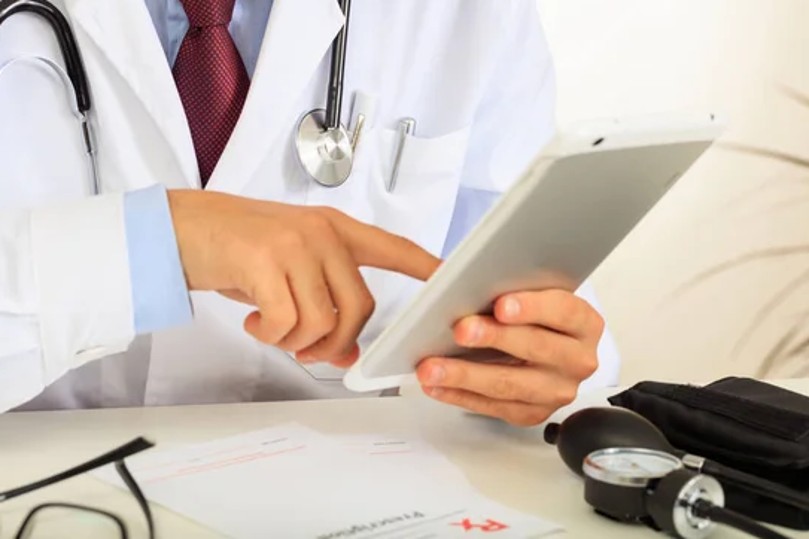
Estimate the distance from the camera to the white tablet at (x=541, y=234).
828 millimetres

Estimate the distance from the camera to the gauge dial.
830 millimetres

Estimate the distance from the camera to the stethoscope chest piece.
1130 millimetres

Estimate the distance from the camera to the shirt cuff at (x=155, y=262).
898 millimetres

